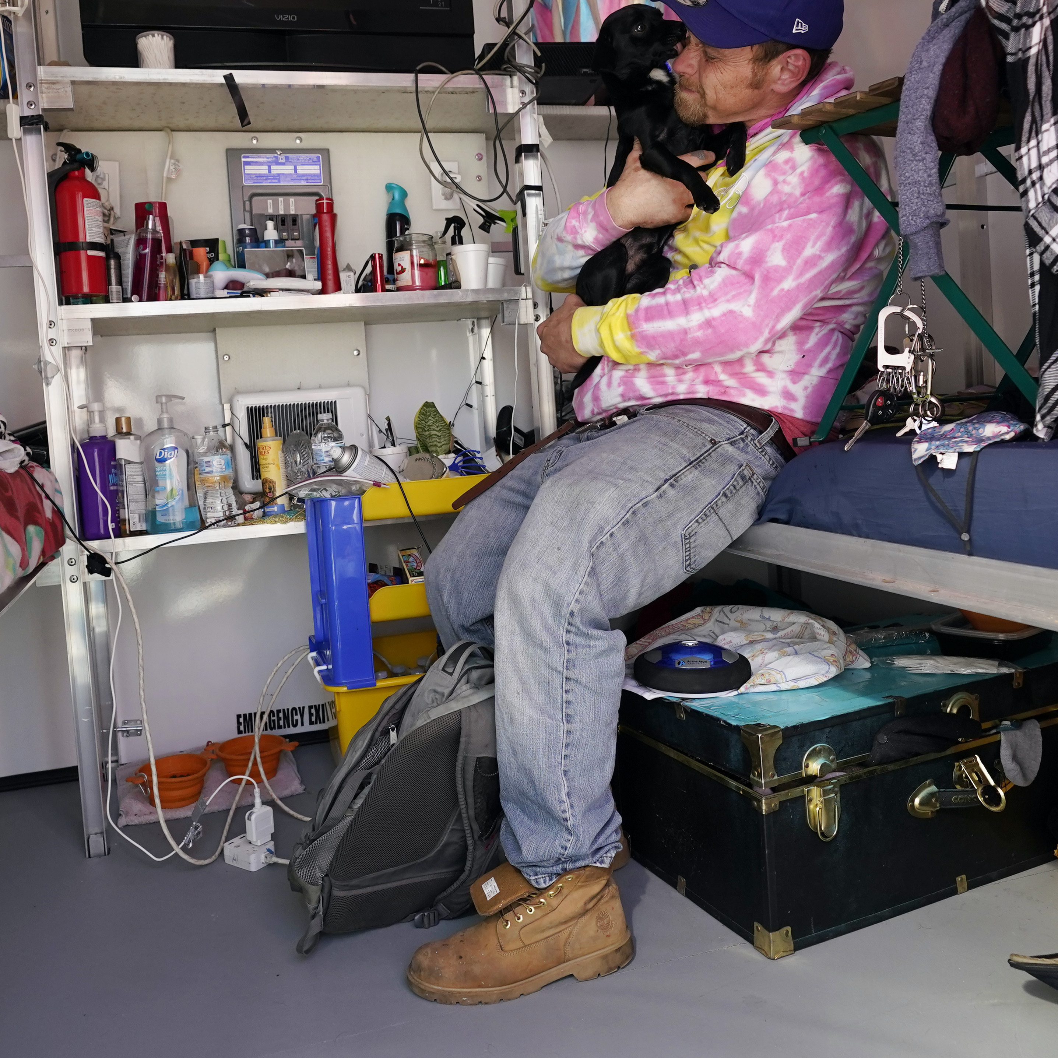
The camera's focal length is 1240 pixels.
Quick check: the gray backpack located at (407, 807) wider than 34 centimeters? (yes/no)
No.
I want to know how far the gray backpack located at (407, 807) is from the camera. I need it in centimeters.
176.8
